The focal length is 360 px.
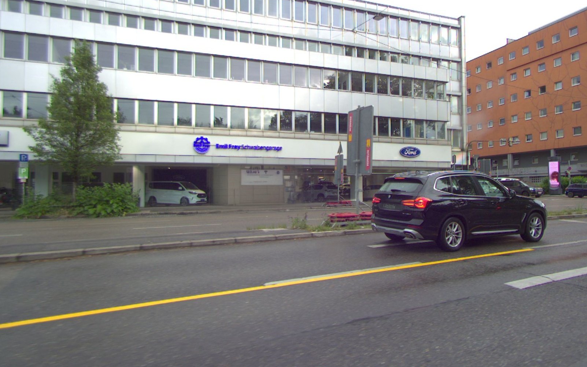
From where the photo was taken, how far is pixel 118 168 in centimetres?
3223

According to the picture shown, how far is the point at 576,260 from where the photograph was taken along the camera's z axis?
6.38 m

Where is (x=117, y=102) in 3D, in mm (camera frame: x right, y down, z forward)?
(-12474, -5504, 25790)

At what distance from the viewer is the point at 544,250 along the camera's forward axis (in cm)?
715

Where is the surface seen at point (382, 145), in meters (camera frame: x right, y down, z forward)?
(7.61, -3.11, 30.51)

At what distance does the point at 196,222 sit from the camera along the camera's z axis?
13207 millimetres

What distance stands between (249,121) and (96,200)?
15.4 metres

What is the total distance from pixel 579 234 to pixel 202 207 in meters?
18.3

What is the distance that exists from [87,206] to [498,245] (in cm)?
2017

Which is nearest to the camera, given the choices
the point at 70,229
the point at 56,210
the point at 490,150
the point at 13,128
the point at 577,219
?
the point at 70,229

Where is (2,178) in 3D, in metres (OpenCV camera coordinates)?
(-23.33, -0.41, 29.55)

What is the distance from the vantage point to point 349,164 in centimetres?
1153

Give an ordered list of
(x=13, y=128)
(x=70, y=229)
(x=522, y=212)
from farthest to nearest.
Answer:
(x=13, y=128)
(x=70, y=229)
(x=522, y=212)

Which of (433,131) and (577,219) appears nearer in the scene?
(577,219)

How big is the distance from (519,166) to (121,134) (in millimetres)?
68617

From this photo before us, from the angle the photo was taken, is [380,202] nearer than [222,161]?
Yes

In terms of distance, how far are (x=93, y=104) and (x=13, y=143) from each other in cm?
586

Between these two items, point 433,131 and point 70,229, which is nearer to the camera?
point 70,229

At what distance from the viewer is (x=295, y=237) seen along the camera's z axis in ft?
29.0

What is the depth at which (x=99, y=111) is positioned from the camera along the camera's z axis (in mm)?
20583

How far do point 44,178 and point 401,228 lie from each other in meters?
27.2

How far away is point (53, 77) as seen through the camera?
22.9 m

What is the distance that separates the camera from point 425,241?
8139 mm
